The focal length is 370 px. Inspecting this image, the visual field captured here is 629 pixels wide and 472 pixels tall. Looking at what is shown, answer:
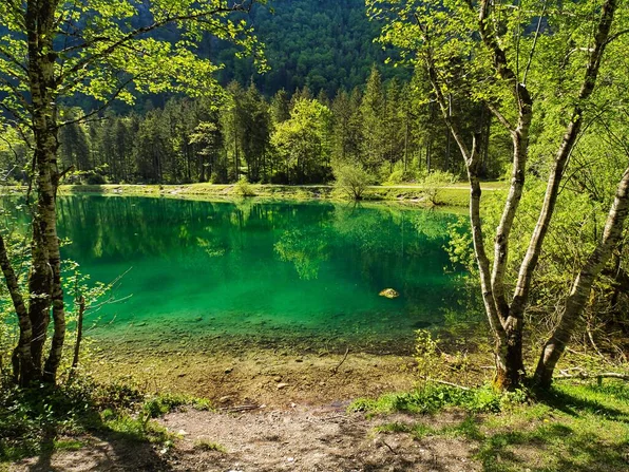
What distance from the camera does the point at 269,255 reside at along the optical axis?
31046mm

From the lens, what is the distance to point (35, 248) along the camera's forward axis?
6.98 m

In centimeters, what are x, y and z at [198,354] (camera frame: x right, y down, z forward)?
(-430, 440, 1358)

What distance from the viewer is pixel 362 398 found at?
9905 millimetres

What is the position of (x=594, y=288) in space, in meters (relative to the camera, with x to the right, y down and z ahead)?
(8.97, 1.69, 11.69)

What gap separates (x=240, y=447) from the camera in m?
6.68

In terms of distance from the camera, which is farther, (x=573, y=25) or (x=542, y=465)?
(x=573, y=25)

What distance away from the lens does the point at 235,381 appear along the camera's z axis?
457 inches

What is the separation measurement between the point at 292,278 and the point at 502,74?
19.0 m

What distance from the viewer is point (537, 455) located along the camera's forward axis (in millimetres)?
5429

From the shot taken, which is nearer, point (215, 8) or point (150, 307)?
point (215, 8)

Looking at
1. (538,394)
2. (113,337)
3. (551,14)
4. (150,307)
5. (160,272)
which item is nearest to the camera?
(551,14)

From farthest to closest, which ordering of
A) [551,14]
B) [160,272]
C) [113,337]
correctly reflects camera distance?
[160,272]
[113,337]
[551,14]

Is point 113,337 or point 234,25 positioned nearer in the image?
point 234,25

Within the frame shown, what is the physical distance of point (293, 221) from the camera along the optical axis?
47375 millimetres

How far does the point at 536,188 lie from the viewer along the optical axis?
13.3 meters

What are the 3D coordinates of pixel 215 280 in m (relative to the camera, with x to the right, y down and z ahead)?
(-6.52, 2.93, 24.12)

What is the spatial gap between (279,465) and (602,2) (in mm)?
8881

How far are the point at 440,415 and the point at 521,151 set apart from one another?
552 cm

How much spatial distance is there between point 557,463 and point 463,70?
25.9 feet

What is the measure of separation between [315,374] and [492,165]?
207 feet

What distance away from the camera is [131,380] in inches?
397

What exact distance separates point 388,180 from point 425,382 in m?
64.8
